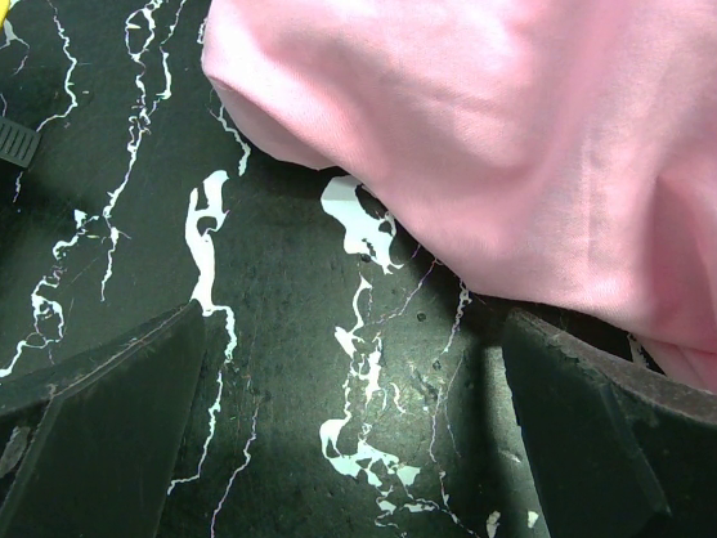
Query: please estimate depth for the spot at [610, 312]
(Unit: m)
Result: Its depth is about 0.133 meters.
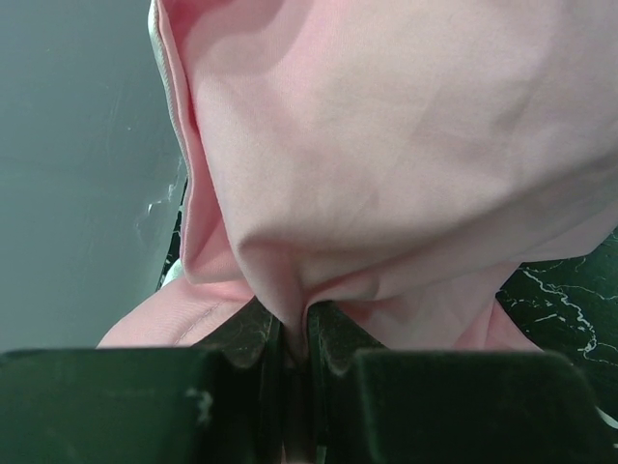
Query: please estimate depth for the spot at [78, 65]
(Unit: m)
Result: Its depth is about 0.397 meters.
